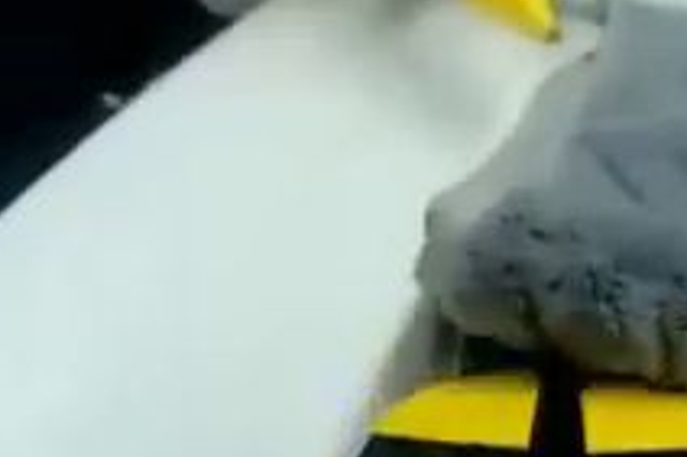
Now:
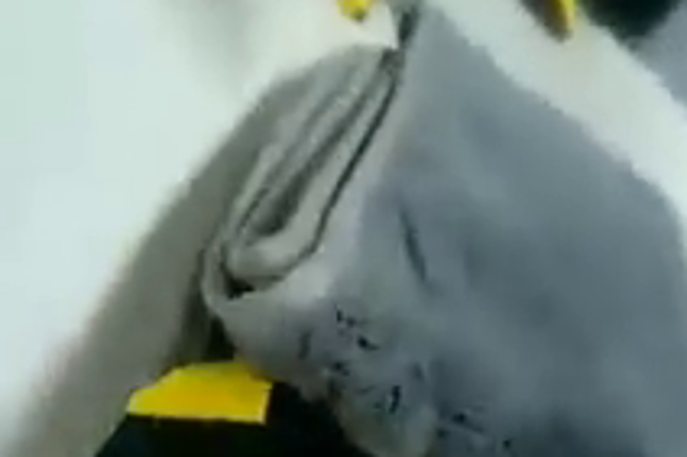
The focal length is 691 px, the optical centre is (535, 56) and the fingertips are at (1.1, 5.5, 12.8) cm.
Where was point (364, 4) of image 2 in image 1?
[553, 27]
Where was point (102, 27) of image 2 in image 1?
[332, 164]
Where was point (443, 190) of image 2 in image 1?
[651, 125]
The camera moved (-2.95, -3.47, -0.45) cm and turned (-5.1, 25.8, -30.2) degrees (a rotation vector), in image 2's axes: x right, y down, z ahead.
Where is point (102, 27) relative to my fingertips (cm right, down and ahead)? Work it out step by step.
Match in image 1: (332, 164)
Lens distortion: too large to triangulate
Depth ≈ 17.0 cm
Right of the camera ≈ -12.4 cm
Down from the camera ≈ -0.8 cm
Offset = (right, down, depth) - fingertips = (-12.4, -0.8, 17.0) - (1.1, 5.5, 12.8) = (-13.5, -6.3, 4.2) cm
Would closing now pinch that exact spot? no
